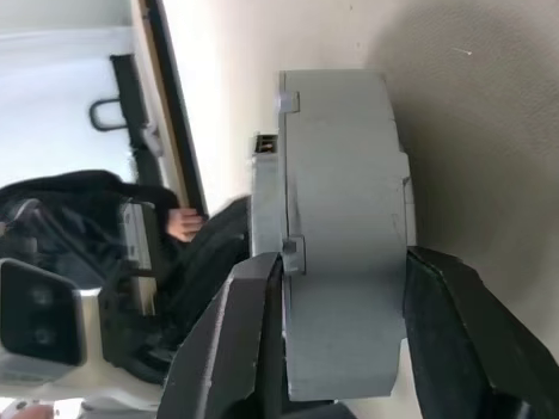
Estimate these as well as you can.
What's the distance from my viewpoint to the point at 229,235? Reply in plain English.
Seen from the camera, the point at 229,235 lies at a depth of 187 mm.
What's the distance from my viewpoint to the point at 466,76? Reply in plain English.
Seen from the camera, the point at 466,76 lies at a depth of 114 mm.
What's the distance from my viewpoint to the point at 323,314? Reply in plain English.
Seen from the camera, the point at 323,314 lies at a depth of 96 mm.
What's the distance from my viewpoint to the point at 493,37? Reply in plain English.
Seen from the camera, the point at 493,37 lies at a depth of 105 mm.
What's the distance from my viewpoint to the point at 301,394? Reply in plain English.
Seen from the camera, the point at 301,394 lies at a depth of 110 mm.
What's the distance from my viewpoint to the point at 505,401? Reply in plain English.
Seen from the camera, the point at 505,401 lies at a depth of 60 mm.
